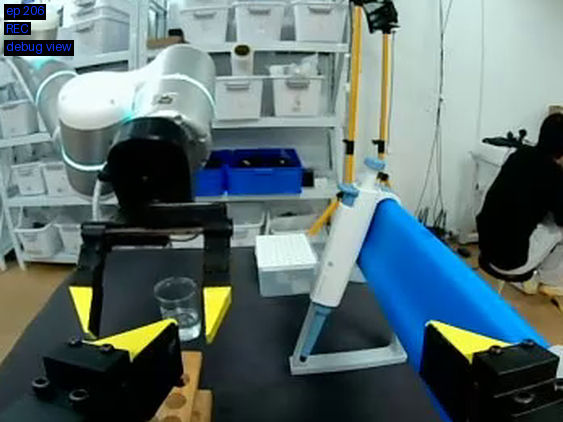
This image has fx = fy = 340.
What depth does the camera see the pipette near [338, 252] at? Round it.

~0.3 meters

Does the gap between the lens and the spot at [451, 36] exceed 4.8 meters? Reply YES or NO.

NO

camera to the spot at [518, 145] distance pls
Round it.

~1.8 meters

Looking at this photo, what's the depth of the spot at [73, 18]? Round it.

~1.5 meters

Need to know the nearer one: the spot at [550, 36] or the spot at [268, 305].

The spot at [268, 305]

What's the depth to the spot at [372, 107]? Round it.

~2.3 meters

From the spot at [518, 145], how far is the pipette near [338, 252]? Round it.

~2.2 meters

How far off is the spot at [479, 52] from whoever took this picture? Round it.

~2.2 meters

